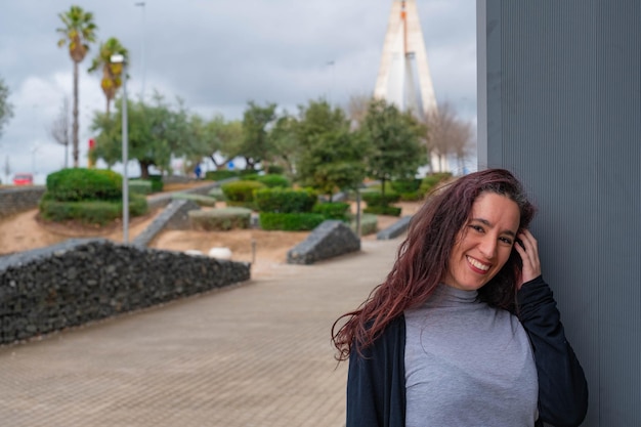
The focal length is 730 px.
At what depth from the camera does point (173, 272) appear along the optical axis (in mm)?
12938

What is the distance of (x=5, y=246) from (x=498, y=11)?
2545cm

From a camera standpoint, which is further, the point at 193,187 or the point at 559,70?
the point at 193,187

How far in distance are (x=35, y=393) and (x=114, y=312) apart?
4491 millimetres

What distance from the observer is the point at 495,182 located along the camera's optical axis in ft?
5.98

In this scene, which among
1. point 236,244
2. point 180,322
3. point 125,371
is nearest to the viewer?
point 125,371

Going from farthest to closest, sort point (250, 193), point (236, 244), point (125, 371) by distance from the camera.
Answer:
point (250, 193), point (236, 244), point (125, 371)

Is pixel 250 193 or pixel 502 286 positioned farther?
pixel 250 193

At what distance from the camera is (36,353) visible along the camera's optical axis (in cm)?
856

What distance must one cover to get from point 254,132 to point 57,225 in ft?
86.8

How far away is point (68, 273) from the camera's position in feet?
32.9

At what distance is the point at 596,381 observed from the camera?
79.1 inches

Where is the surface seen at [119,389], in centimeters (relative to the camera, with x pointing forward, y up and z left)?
(682, -165, 188)

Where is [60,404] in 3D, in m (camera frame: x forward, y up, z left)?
(6.29, -1.65, 2.24)

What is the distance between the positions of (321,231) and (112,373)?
45.4ft

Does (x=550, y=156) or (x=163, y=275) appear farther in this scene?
(x=163, y=275)

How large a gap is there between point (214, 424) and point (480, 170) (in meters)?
4.24

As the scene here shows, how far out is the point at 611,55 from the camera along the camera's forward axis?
199cm

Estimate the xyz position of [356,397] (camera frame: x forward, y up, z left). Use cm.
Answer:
(174, -44, -9)

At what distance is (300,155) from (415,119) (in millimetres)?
18669

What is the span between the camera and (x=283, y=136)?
160ft

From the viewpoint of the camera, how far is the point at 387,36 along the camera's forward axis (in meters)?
63.6

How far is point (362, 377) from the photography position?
5.71ft
